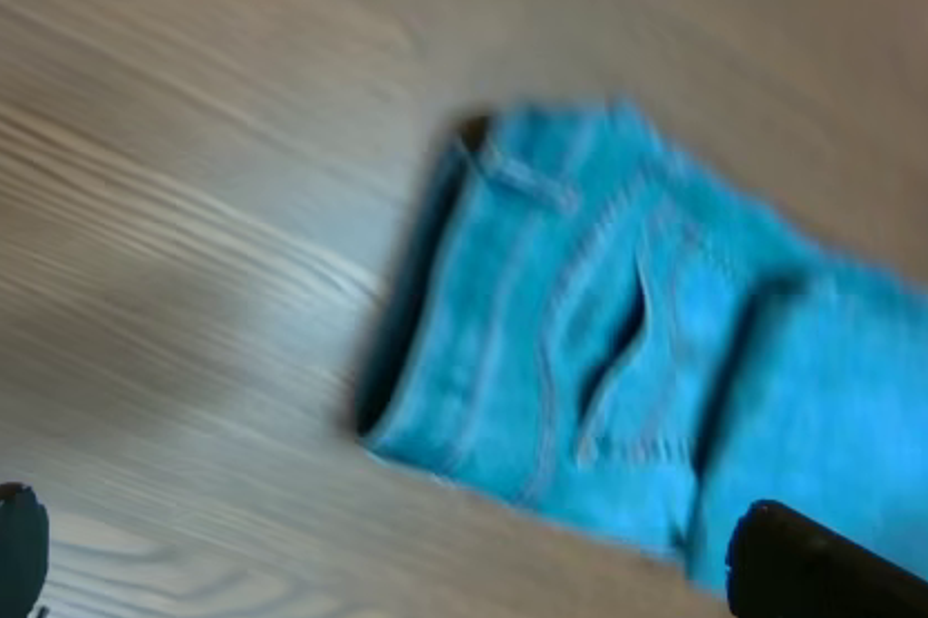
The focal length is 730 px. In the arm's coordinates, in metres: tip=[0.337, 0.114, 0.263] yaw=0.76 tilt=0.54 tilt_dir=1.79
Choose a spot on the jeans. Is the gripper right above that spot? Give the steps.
Jeans: at (645, 369)
Going straight down, the gripper lands at: (226, 336)
Offset right in the image ≈ 0.217 m
Offset up in the image ≈ -0.019 m
Image right, in the arm's axes = (cos(yaw), sin(yaw)) = (cos(0.76), sin(0.76)) = (0.725, 0.689)
Image up, in the arm's axes = (-sin(yaw), cos(yaw)) = (-0.689, 0.725)
Move = offset right · image right + offset up · image up = 0.217 · (0.725, 0.689) + (-0.019) · (-0.689, 0.725) = (0.170, 0.136) m
Goal = tip + move = (0.337, 0.114) + (0.170, 0.136) = (0.507, 0.250) m
Distance to move = √(0.170² + 0.136²) = 0.218 m
Lined up (within 0.02 m)? 0.218 ≥ 0.02, so no
